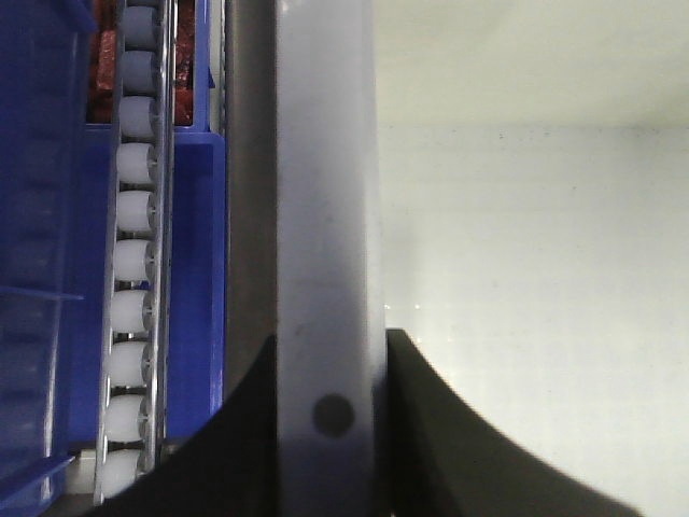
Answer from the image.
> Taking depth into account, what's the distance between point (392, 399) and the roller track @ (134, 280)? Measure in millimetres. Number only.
307
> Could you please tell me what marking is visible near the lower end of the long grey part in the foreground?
There is a dark round spot on it.
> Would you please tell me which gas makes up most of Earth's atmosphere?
Nitrogen gas
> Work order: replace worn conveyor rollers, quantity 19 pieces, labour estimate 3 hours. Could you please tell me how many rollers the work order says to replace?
The work order says to replace 19 pieces.
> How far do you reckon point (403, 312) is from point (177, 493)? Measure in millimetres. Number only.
252
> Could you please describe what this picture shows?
A blurry grey gripper part with a dark round spot is in the foreground, with a metal track of small rollers and blue structures on the left and a pale, plain surface on the right.
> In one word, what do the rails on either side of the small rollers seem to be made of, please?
Metal
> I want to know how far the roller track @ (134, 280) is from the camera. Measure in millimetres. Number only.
375
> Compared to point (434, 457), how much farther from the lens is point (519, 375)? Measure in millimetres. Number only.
226
